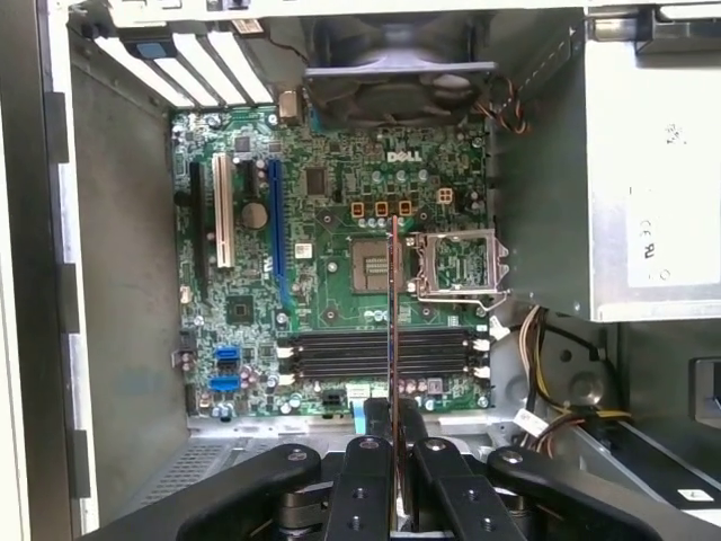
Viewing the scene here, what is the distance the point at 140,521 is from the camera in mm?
81

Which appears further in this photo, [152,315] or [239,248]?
[239,248]

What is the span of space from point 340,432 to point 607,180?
27.5cm

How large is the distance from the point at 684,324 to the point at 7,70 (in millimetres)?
381

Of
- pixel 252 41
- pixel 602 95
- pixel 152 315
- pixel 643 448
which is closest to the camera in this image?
pixel 602 95

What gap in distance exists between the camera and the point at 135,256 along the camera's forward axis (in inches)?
11.66

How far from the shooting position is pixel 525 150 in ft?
0.936

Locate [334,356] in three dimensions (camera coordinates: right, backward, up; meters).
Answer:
(-0.021, -0.350, -0.064)

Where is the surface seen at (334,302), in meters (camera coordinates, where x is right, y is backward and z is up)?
(-0.021, -0.352, -0.022)

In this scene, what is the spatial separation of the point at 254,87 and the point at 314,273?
14.1cm

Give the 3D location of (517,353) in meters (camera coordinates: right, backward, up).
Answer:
(0.127, -0.361, -0.063)

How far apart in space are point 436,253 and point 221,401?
8.21 inches

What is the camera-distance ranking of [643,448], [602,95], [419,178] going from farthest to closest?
1. [419,178]
2. [643,448]
3. [602,95]

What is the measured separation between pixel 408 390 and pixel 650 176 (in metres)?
0.217

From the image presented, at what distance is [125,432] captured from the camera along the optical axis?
0.905 ft

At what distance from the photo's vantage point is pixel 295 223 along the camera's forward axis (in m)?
0.350

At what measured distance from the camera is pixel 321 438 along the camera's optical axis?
37.0 centimetres

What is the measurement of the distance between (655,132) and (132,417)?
333 millimetres

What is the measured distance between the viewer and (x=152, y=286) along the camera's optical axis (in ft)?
1.038

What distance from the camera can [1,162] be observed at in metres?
0.193

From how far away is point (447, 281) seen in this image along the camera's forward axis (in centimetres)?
34.9

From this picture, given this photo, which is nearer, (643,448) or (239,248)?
(643,448)

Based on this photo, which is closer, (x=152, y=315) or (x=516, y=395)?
(x=152, y=315)
